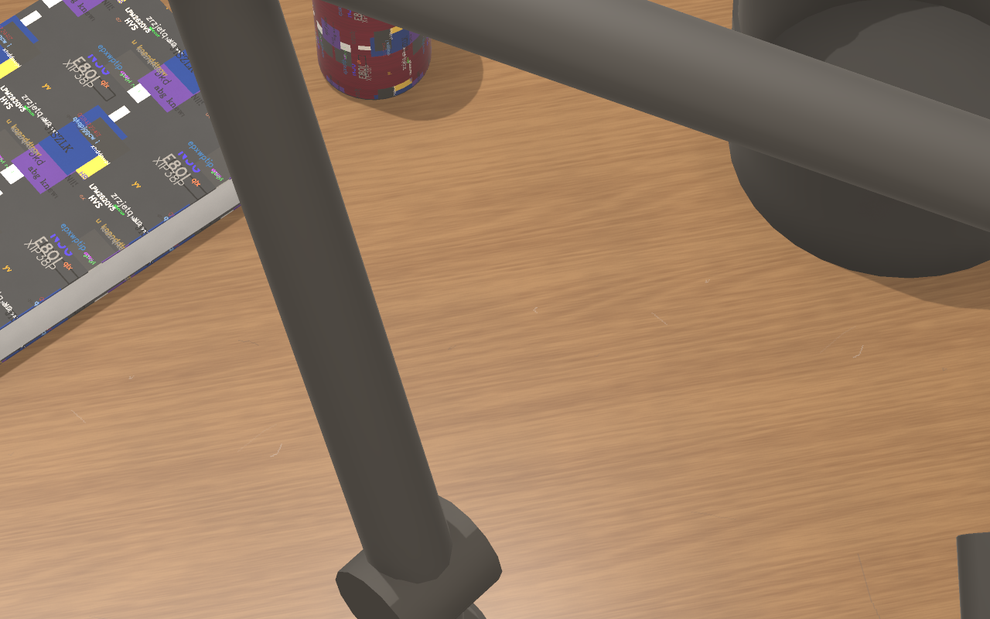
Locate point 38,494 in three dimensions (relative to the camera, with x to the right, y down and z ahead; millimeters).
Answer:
(-244, 99, 1773)

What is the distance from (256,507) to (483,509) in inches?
4.77

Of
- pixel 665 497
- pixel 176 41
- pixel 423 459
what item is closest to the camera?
pixel 423 459

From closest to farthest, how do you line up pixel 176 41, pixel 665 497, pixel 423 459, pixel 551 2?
1. pixel 551 2
2. pixel 423 459
3. pixel 665 497
4. pixel 176 41

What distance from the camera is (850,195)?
1780 millimetres

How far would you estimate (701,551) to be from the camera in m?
1.750

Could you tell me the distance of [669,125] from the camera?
1895 millimetres

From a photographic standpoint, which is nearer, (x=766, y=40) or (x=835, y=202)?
(x=835, y=202)

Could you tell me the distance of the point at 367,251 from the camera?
72.93 inches

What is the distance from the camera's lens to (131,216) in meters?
1.829

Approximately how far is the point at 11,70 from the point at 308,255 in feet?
1.690

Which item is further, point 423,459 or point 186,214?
point 186,214

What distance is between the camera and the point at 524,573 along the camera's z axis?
1.744 metres

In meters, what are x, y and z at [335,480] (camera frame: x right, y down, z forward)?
(-0.086, 0.091, 1.775)

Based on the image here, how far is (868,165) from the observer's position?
50.85 inches

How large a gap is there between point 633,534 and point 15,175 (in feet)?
1.316

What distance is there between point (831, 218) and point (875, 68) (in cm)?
14.1

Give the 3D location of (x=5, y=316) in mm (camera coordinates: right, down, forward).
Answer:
(-265, 4, 1795)

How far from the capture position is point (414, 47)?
73.92 inches

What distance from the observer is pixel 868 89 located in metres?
1.293

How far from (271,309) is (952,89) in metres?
0.412

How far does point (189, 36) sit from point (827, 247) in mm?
594

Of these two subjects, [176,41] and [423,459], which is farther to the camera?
[176,41]
